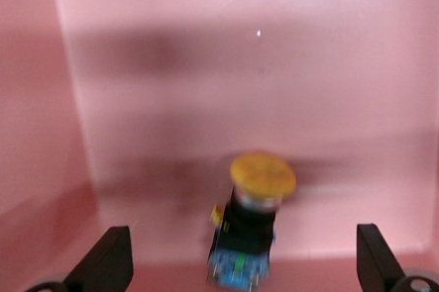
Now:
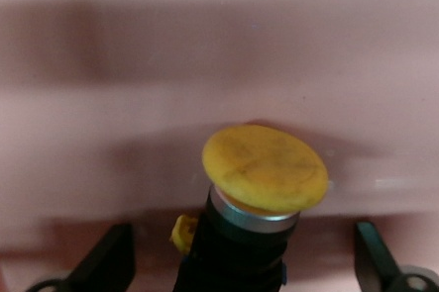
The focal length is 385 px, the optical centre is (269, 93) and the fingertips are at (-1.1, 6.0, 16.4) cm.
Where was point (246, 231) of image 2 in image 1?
[251, 212]
